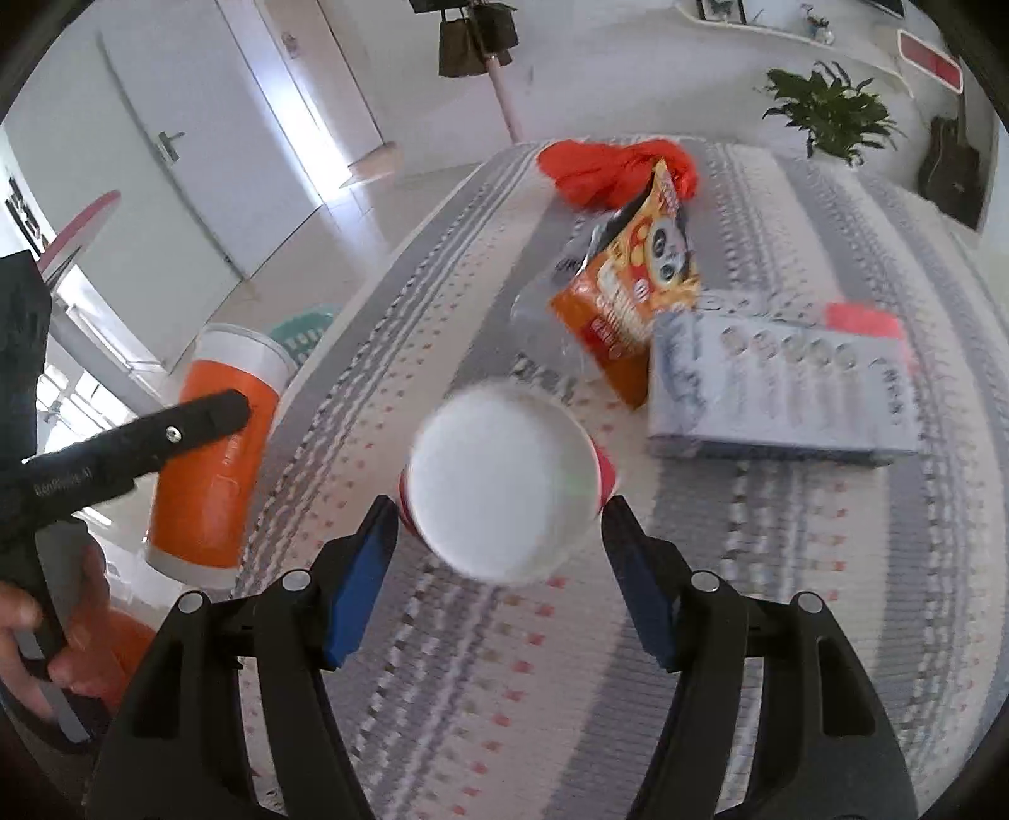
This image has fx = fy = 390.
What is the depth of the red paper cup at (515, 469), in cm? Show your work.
Actual size ≈ 5.2 cm
Edge pixels: (431, 550), (572, 415)
Size in pixels = √((572 − 431)² + (550 − 415)²) = 195 px
Distance = focal length × actual size ÷ size in pixels = 390 × 5.2 ÷ 195 = 10.4 cm
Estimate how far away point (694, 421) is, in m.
0.14
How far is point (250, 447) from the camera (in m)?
0.14
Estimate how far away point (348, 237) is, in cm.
148.5
